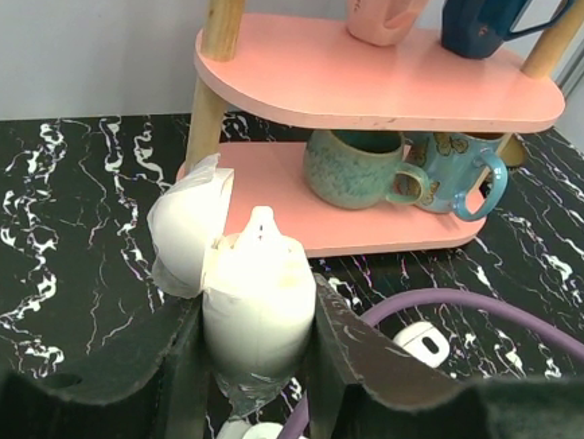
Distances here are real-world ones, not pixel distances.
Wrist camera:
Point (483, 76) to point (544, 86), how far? 73 millimetres.
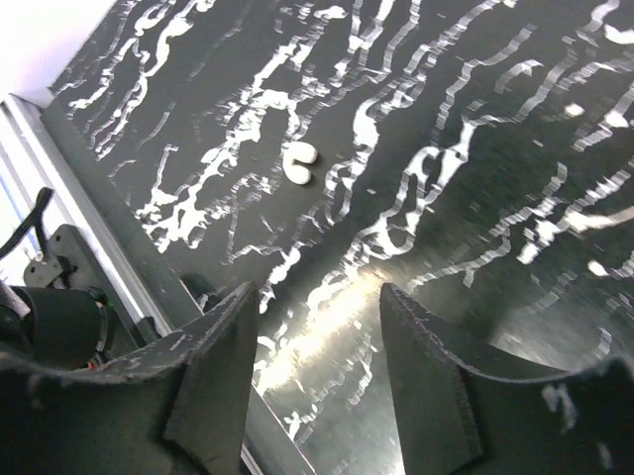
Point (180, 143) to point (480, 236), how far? 246 millimetres.
